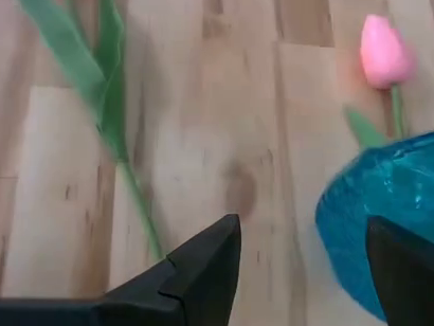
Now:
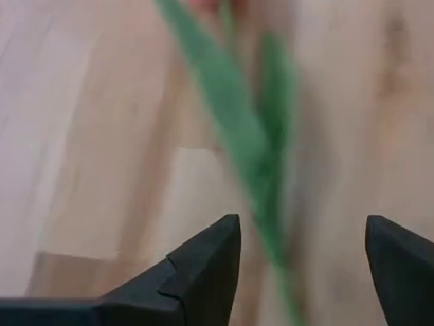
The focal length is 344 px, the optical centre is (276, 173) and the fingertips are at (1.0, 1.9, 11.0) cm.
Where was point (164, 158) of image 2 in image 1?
[21, 95]
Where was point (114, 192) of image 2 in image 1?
out of view
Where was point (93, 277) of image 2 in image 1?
out of view
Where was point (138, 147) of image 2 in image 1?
out of view
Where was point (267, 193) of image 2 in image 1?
[105, 106]
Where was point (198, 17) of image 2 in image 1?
out of view
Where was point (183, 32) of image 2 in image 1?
out of view
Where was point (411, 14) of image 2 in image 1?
out of view
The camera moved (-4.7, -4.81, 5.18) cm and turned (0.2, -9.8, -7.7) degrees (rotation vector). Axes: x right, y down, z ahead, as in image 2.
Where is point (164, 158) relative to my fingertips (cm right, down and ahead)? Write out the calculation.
Same point in image 1: (21, 95)
Lens distortion: small
With the camera's turn undone = (21, 95) rotated by (-0.2, 9.8, 7.7) degrees = (114, 77)
Shift in y = 77 - 158 = -81 px
Pixels from centre = 77 - 173 = -96 px
Depth = (focal length * move down - pixels from centre * move ahead) / shift = (344 * (-4.81) - (-96) * 5.18) / (-81) = (-1654.64 - (-497.28)) / (-81) = -1157.36 / (-81) = 14.3 cm
Right of the camera = (x - centre x) * depth / focal length = (164 - 276) * 14.3 / 344 = -4.7 cm
Down from the camera = (y - centre y) * depth / focal length = (158 - 173) * 14.3 / 344 = -0.6 cm
From the fingertips = (right, down, depth) - fingertips = (-4.7, -0.6, 14.3) - (1.0, 1.9, 11.0) = (-5.7, -2.5, 3.3) cm
Between the fingers? no
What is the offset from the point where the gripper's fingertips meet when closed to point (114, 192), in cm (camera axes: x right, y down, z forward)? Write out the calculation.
Same point in image 1: out of view, so can't triangulate
Estimated depth ~ 13.8 cm
Right of the camera = (x - centre x) * depth / focal length = (114 - 276) * 13.8 / 344 = -6.5 cm
Down from the camera = (y - centre y) * depth / focal length = (192 - 173) * 13.8 / 344 = 0.8 cm
From the fingertips = (right, down, depth) - fingertips = (-6.5, 0.8, 13.8) - (1.0, 1.9, 11.0) = (-7.5, -1.1, 2.8) cm
Between the fingers? no
